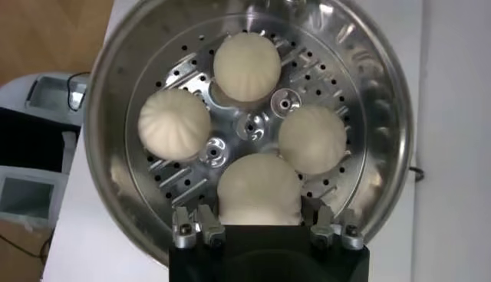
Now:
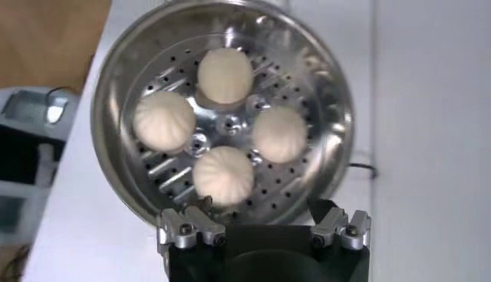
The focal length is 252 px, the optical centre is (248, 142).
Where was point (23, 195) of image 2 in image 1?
[50, 182]
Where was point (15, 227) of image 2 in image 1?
[48, 210]
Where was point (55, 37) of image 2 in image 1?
[74, 20]
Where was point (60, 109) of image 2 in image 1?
[81, 95]
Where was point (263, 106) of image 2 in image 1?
[292, 105]
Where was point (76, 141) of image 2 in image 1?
hidden
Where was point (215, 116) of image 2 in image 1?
[235, 116]
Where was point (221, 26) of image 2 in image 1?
[240, 4]
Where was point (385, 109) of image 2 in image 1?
[436, 98]
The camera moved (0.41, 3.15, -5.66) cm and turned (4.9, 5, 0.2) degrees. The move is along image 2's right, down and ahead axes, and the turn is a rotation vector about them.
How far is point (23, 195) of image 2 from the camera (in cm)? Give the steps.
Match in image 1: (50, 182)
Lens distortion: small
Without the rotation = (50, 182) rotated by (-4.9, -5, -0.2) degrees = (8, 209)
Shift in x = 8 − 23 = -15 px
Pixels from centre = 8 − 248 = -240 px
Depth = (focal length × move right − pixels from centre × move ahead) ÷ shift = (252 × 0.41 − (-240) × (-5.66)) ÷ (-15) = (103.32 − 1358.4) ÷ (-15) = -1255.08 ÷ (-15) = 83.7 cm
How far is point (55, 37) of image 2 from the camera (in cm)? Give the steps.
Match in image 1: (74, 20)
Lens distortion: small
Without the rotation = (74, 20) rotated by (-4.9, -5, -0.2) degrees = (47, 39)
Shift in x = 47 − 55 = -8 px, too small to triangulate
Depth by eye ≈ 126.8 cm
